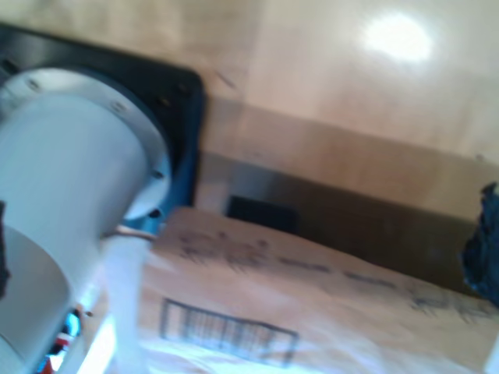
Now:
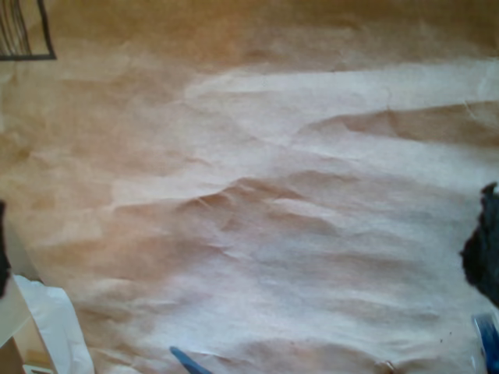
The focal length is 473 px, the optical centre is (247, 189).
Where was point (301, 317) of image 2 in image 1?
out of view
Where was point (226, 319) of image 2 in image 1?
out of view
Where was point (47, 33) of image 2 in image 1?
[289, 358]
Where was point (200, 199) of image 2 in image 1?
out of view
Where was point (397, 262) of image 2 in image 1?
out of view
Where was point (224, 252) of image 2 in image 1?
out of view
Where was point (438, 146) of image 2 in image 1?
out of view
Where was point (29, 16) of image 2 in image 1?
[278, 348]
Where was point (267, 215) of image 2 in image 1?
out of view
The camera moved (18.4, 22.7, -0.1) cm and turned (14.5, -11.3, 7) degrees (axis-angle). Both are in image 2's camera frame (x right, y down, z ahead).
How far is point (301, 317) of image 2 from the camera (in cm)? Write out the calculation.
In image 1: out of view, so can't triangulate
Depth by eye ≈ 31.5 cm
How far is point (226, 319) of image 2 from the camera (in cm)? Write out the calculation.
In image 1: out of view, so can't triangulate
Depth by eye ≈ 33.5 cm
